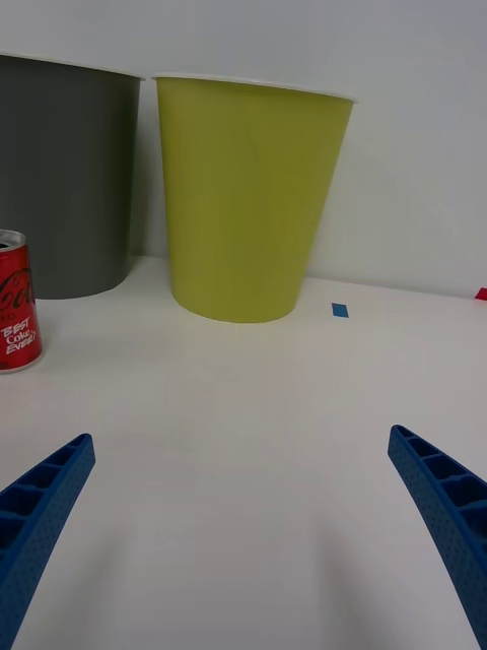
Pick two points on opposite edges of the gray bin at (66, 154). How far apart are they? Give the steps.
Physical size ≈ 22.7 cm
Opposite edges: (70, 64), (70, 297)
Size in pixels = 297 - 64 = 233 px
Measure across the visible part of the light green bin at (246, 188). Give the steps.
Physical size ≈ 22.9 cm
Opposite edges: (218, 319), (255, 83)
Size in pixels = √((255 - 218)² + (319 - 83)²) = 239 px
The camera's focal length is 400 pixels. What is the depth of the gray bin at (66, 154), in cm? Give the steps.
Depth = focal length × physical size / size in pixels = 400 × 22.7 / 233 = 39.0 cm
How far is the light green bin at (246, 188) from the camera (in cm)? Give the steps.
Depth = focal length × physical size / size in pixels = 400 × 22.9 / 239 = 38.3 cm
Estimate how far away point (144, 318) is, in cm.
43.3
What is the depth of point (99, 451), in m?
0.265
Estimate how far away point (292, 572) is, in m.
0.208
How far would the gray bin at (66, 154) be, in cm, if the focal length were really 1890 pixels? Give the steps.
Depth = focal length × physical size / size in pixels = 1890 × 22.7 / 233 = 184.1 cm
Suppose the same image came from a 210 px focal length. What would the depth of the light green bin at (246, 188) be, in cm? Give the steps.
Depth = focal length × physical size / size in pixels = 210 × 22.9 / 239 = 20.1 cm
